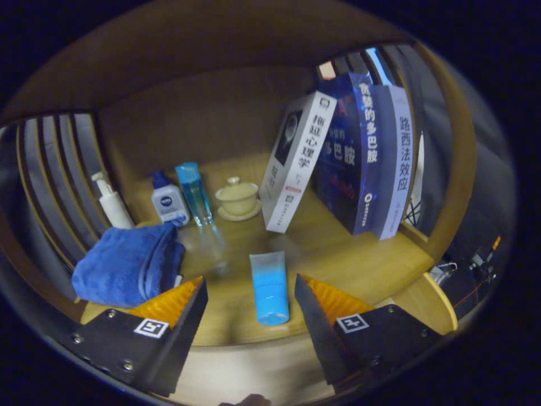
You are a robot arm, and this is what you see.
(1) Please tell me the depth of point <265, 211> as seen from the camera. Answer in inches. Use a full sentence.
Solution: Point <265, 211> has a depth from the camera of 12.6 in.
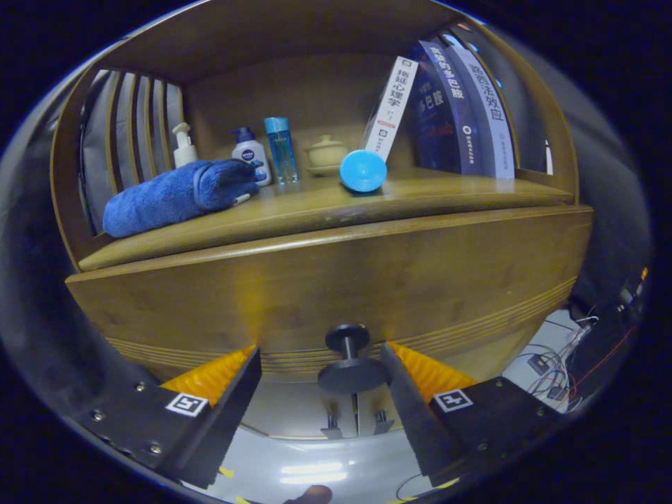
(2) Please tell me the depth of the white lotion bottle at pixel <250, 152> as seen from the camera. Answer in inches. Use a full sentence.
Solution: The white lotion bottle at pixel <250, 152> has a depth from the camera of 13.6 in.
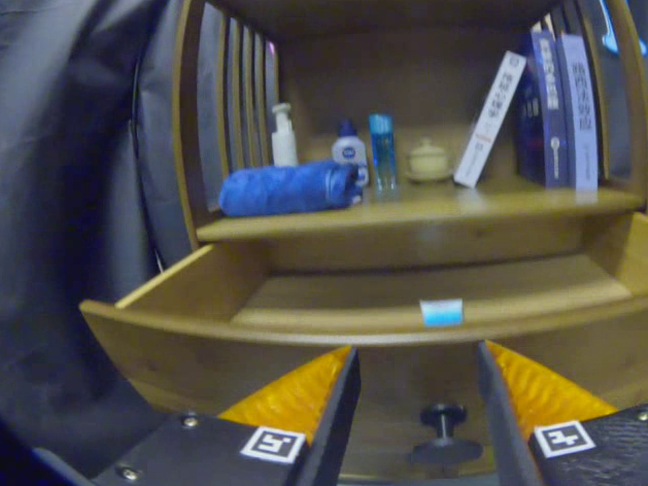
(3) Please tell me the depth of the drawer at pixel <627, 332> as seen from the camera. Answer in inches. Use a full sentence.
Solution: The drawer at pixel <627, 332> has a depth from the camera of 4.6 in.
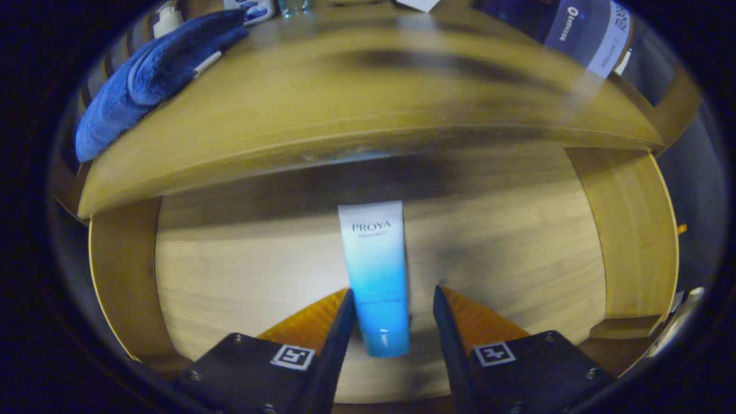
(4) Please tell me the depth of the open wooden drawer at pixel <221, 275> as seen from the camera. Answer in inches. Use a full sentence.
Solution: The open wooden drawer at pixel <221, 275> has a depth from the camera of 6.8 in.
